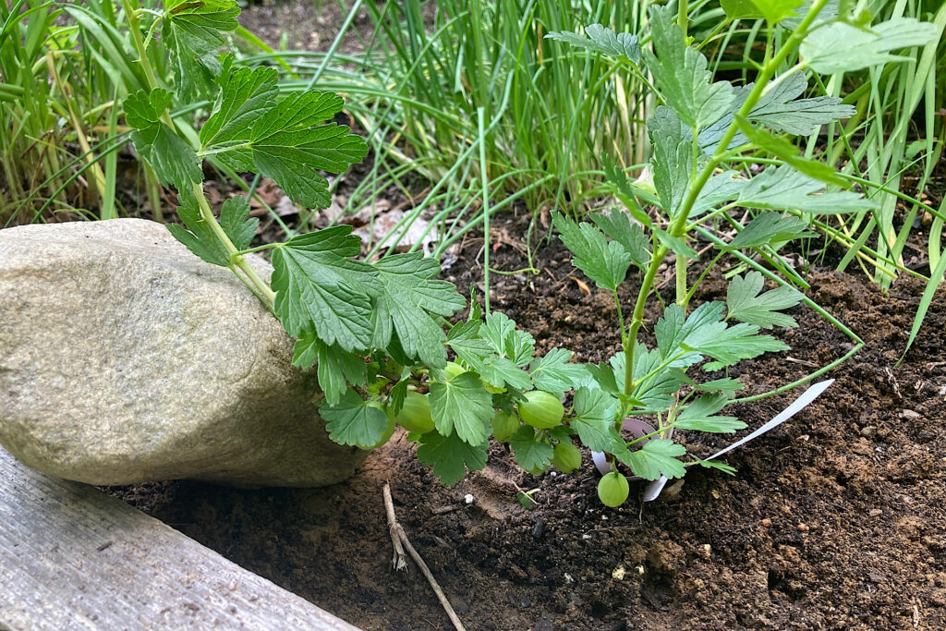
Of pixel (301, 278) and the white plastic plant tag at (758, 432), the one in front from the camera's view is pixel (301, 278).
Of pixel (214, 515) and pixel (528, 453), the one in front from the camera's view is pixel (528, 453).
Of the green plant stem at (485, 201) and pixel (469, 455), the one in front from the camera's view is pixel (469, 455).
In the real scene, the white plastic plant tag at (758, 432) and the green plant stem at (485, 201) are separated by 219 mm, point to point.
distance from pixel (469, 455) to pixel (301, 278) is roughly 124 mm
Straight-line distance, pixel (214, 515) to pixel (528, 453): 210 mm.
